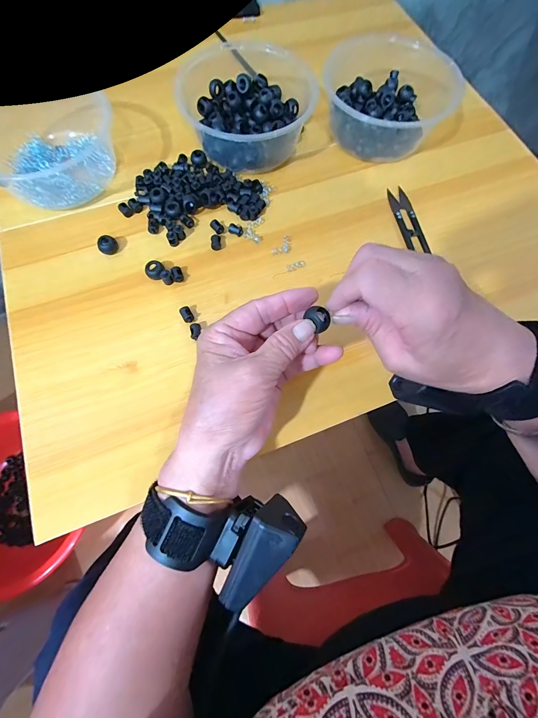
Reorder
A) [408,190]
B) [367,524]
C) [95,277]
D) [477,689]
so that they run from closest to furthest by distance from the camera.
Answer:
[477,689] → [95,277] → [408,190] → [367,524]

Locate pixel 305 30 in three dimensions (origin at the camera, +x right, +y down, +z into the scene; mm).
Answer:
(51, -454, 405)

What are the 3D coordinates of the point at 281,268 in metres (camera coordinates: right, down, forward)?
(0.012, -0.089, 0.289)

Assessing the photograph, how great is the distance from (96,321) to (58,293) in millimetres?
47

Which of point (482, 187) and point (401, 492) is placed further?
point (401, 492)

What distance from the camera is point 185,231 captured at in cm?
29.8

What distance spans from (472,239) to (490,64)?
2.086 feet

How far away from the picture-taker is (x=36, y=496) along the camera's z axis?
22.2 centimetres

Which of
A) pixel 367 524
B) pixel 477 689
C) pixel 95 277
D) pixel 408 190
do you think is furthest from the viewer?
pixel 367 524

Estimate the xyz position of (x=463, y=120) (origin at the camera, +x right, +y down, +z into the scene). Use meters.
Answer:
(0.237, -0.290, 0.356)

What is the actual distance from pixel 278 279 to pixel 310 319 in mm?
113

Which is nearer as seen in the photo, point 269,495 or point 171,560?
point 171,560

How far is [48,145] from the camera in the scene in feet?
1.03

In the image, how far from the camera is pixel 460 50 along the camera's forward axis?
557 mm

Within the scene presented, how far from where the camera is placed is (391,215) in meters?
0.31

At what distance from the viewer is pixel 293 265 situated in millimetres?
288

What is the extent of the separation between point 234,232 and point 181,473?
0.754ft

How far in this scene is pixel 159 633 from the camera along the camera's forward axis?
0.540ft

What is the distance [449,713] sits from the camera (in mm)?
149

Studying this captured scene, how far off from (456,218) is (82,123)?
41.6 cm

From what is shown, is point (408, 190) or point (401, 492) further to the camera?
point (401, 492)

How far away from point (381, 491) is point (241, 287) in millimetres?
612

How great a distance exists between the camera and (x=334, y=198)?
31.9 cm
